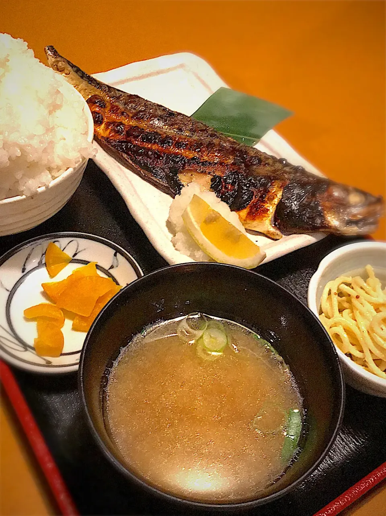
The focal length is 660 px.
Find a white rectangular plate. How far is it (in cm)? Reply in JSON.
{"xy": [182, 98], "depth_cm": 43.1}
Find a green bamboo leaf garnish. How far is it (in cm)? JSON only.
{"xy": [240, 116], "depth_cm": 40.1}
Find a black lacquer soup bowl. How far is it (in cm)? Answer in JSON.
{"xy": [242, 310], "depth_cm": 31.6}
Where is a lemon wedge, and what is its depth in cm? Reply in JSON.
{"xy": [220, 236], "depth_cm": 35.1}
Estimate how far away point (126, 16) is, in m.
0.348
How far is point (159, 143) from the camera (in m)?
0.400
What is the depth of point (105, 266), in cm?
35.3
